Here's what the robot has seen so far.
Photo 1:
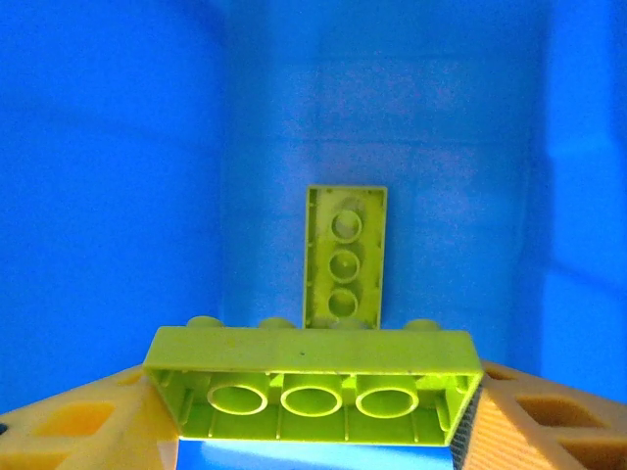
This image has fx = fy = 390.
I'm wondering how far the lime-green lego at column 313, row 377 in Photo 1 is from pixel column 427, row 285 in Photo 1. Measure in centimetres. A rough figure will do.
The distance is about 10 cm.
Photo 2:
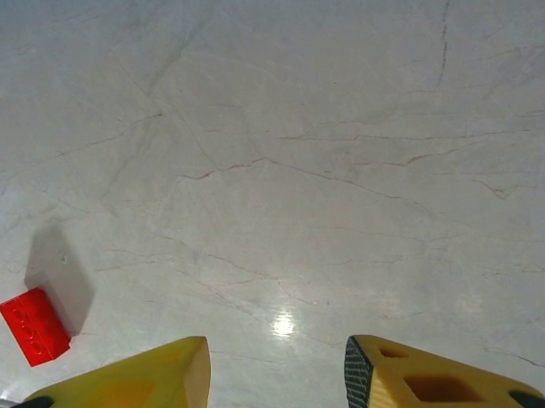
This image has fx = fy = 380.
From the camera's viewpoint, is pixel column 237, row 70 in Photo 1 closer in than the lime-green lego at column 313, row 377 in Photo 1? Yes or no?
No.
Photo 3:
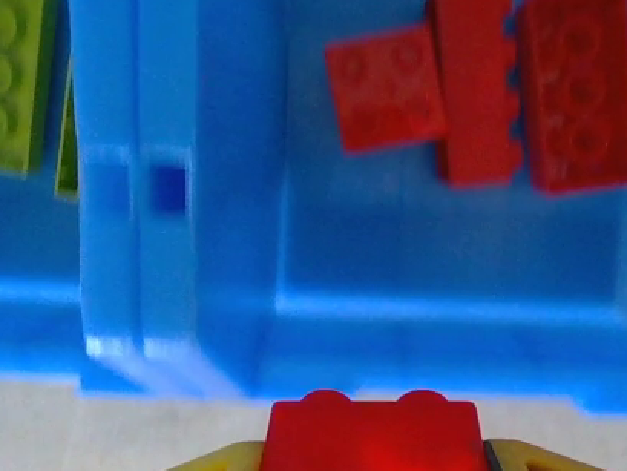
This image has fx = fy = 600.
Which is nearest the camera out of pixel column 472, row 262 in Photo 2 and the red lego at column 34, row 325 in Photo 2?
Pixel column 472, row 262 in Photo 2 is nearer the lens.
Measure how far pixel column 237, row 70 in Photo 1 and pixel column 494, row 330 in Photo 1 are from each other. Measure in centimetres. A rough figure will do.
Around 16 cm, point to point.
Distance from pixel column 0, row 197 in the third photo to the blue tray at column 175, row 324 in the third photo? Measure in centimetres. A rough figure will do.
15 cm
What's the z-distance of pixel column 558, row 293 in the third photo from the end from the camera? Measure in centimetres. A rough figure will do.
Somewhere near 12 cm.
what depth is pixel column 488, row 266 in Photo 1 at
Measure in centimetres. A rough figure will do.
Looks like 16 cm.
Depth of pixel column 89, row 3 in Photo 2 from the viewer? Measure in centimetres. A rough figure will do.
Its depth is about 27 cm.
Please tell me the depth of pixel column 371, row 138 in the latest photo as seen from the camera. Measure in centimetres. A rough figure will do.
Around 18 cm.
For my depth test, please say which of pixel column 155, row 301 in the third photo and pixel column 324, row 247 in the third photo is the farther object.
Pixel column 324, row 247 in the third photo, by depth.
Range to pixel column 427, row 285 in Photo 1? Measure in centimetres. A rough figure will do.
Looks like 16 cm.
